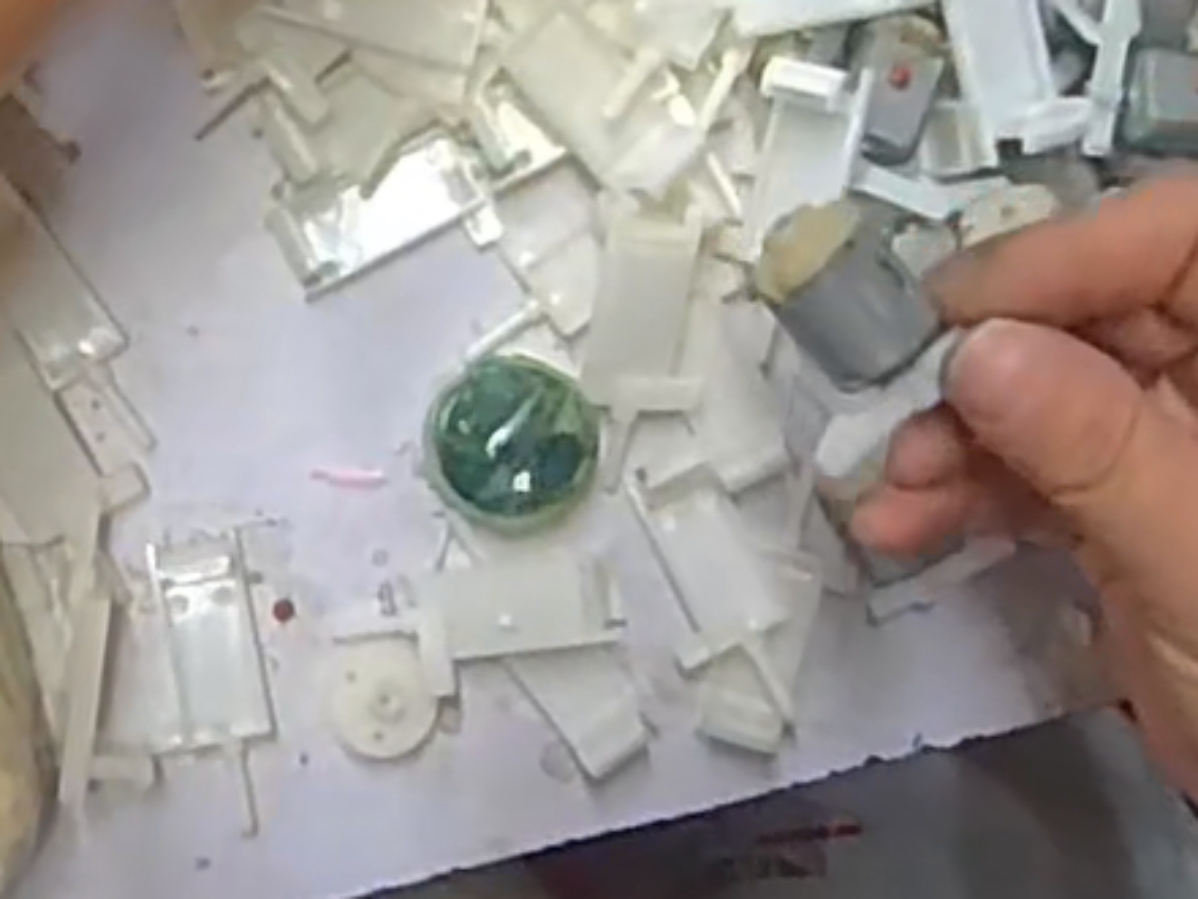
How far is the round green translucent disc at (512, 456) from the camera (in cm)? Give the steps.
Endpoints: (510, 352), (510, 538)
Actual span ≈ 3.7 cm
Apparent span = 538 − 352 = 186 px
Focal length ≈ 1680 px
Depth = focal length × actual span ÷ apparent span = 1680 × 3.7 ÷ 186 = 33.4 cm
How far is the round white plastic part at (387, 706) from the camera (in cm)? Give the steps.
Endpoints: (387, 633), (387, 765)
Actual span ≈ 2.7 cm
Apparent span = 765 − 633 = 132 px
Depth = focal length × actual span ÷ apparent span = 1680 × 2.7 ÷ 132 = 34.4 cm
